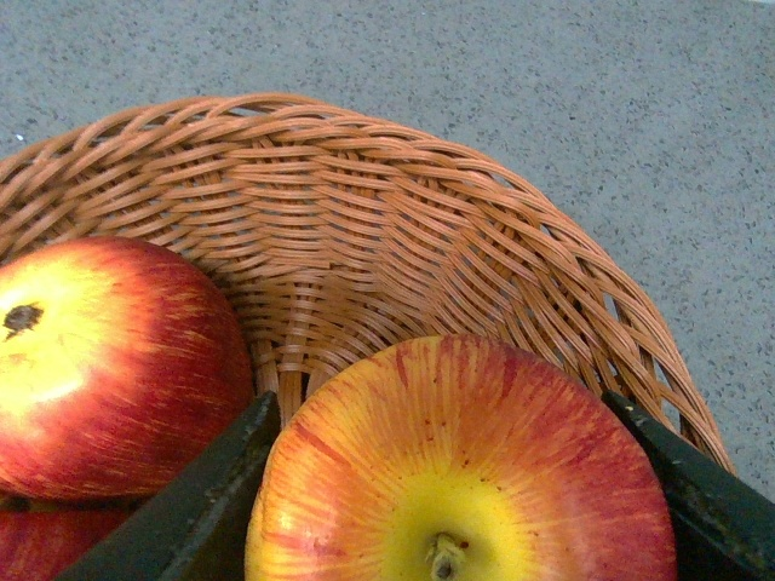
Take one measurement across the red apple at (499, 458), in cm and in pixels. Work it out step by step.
Actual size ≈ 5.6 cm
Edges: (269, 458), (647, 458)
Apparent size = 647 - 269 = 378 px
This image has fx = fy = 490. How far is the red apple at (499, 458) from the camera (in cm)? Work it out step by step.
Distance from the camera = focal length * actual size / apparent size = 490 * 5.6 / 378 = 7.3 cm
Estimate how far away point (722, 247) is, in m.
0.22
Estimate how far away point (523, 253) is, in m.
0.14
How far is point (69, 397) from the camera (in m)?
0.10
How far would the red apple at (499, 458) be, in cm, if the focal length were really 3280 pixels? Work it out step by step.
Distance from the camera = focal length * actual size / apparent size = 3280 * 5.6 / 378 = 48.6 cm
